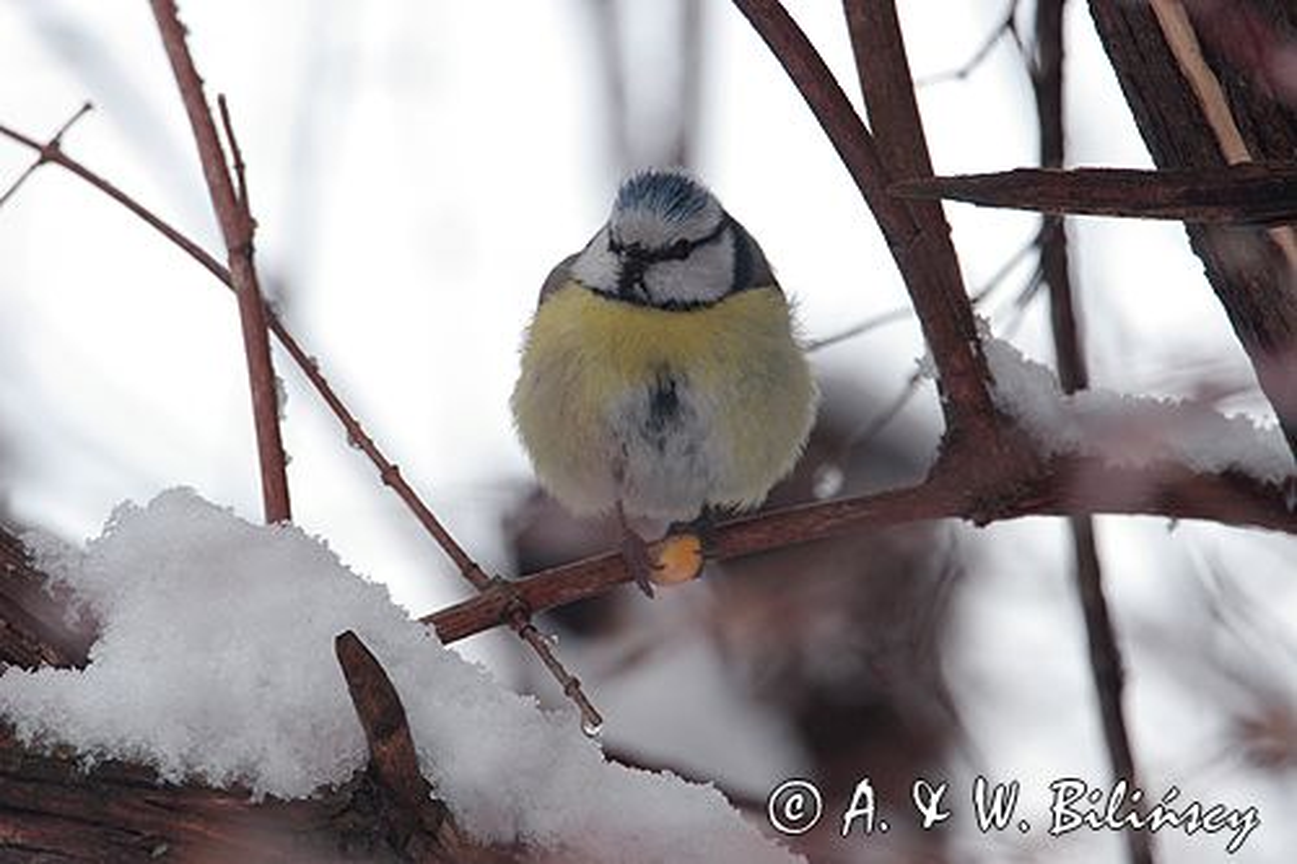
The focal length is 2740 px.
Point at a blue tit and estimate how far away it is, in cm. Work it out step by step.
Pixel: (662, 364)
Opposite edges: (647, 592), (678, 172)
Apparent span = sqrt((678 - 647)^2 + (592 - 172)^2) = 421 px
True span ≈ 9.2 cm
Distance from the camera = focal length * true span / apparent span = 2740 * 9.2 / 421 = 59.9 cm
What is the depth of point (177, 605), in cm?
41.8
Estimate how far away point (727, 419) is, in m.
0.592
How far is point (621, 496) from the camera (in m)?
0.600
